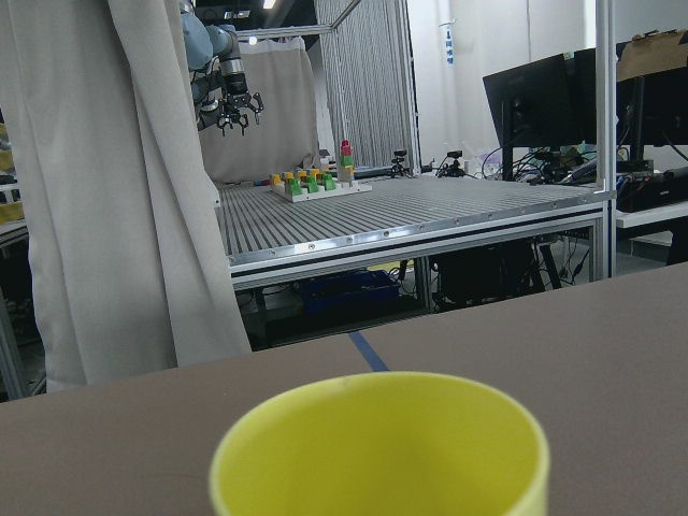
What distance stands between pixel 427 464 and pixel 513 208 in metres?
1.01

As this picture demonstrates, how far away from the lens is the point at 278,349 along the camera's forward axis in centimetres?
40.6

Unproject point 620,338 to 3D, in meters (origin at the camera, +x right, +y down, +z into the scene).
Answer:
(0.194, 0.054, 0.351)

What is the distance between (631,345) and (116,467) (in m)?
0.33

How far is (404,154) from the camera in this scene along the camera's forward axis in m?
2.22

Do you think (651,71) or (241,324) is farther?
(651,71)

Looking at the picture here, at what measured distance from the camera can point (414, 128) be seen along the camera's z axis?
220.5cm

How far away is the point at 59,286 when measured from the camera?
867 millimetres

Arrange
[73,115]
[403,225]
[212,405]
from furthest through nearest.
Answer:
[403,225] > [73,115] > [212,405]

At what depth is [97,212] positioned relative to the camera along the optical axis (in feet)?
2.81

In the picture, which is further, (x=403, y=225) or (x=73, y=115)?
(x=403, y=225)

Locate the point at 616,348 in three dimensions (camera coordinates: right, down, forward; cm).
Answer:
(18.3, 5.9, 33.6)

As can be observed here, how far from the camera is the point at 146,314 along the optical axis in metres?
0.91

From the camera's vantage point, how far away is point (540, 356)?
1.113ft

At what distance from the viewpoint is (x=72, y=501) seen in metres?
0.25

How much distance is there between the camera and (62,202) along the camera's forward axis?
2.727ft

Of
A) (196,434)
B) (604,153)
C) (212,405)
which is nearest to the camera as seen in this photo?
(196,434)

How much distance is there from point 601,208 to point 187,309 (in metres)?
0.93

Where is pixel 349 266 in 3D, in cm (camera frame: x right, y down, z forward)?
(1.1, 1.0, 101.5)

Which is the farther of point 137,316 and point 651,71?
point 651,71

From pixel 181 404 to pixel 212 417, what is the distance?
3.6 cm

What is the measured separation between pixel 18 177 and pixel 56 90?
6.54 inches

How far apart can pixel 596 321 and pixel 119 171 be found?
0.79 m
